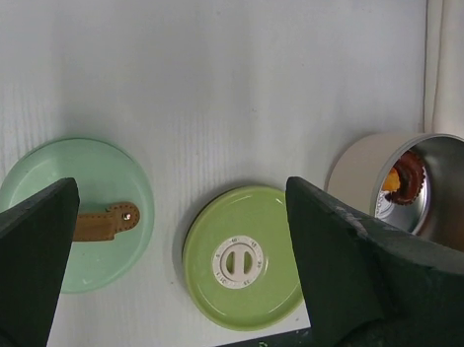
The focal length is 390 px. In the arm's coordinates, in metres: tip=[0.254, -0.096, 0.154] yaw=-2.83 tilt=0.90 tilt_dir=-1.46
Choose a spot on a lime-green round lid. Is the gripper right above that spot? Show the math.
Lime-green round lid: at (240, 263)
Going straight down, the gripper lands at: (135, 161)
Offset right in the picture ≈ 0.081 m
Offset up in the picture ≈ -0.083 m
Picture right, in the arm's axes = (cos(yaw), sin(yaw)) = (cos(-2.83), sin(-2.83)) = (-0.952, -0.307)
Picture up, in the arm's axes = (-sin(yaw), cos(yaw)) = (0.307, -0.952)
Move = offset right × picture right + offset up × picture up = 0.081 × (-0.952, -0.307) + (-0.083) × (0.307, -0.952) = (-0.103, 0.054) m
New position = tip + move = (0.254, -0.096) + (-0.103, 0.054) = (0.151, -0.042) m
Distance to move = √((-0.103)² + 0.054²) = 0.116 m
Lined up (within 0.02 m)? 0.116 ≥ 0.02, so no
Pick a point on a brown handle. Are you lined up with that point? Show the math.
Brown handle: at (95, 227)
Going straight down, the gripper lands at: (135, 161)
Offset right in the picture ≈ -0.030 m
Offset up in the picture ≈ -0.040 m
Picture right, in the arm's axes = (cos(yaw), sin(yaw)) = (cos(-2.83), sin(-2.83)) = (-0.952, -0.307)
Picture up, in the arm's axes = (-sin(yaw), cos(yaw)) = (0.307, -0.952)
Move = offset right × picture right + offset up × picture up = -0.030 × (-0.952, -0.307) + (-0.040) × (0.307, -0.952) = (0.016, 0.047) m
New position = tip + move = (0.254, -0.096) + (0.016, 0.047) = (0.270, -0.049) m
Distance to move = √(0.016² + 0.047²) = 0.050 m
Lined up (within 0.02 m)? 0.050 ≥ 0.02, so no
